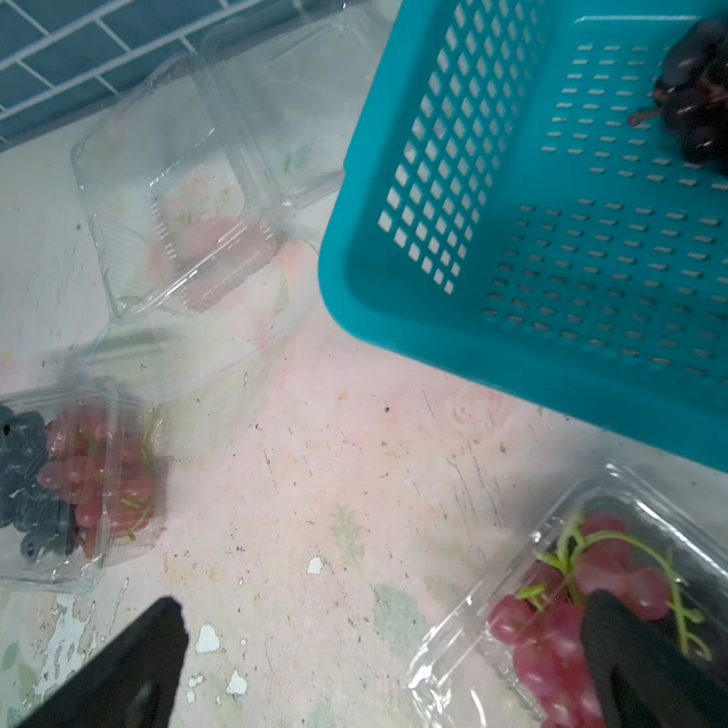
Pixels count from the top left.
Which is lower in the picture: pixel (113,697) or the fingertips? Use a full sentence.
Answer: Pixel (113,697) is lower in the picture.
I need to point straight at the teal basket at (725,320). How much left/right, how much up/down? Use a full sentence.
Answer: Depth aside, aligning with the teal basket at (725,320) needs a move of 6.9 in to the right and 0.8 in up.
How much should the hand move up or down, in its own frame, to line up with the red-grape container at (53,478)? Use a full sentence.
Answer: The TCP, moving up or down in the tool frame to center on the red-grape container at (53,478), needs to go 4.1 in down.
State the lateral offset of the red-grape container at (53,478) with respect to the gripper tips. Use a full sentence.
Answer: With respect to the gripper tips, the lateral displacement of the red-grape container at (53,478) is 9.0 in to the left.
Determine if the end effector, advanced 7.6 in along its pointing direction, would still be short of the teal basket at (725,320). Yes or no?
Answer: No
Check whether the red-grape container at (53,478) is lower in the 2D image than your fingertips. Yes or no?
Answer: No.
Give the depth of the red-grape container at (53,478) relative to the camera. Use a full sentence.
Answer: From the viewpoint of this photo, the red-grape container at (53,478) is 11.5 in away.
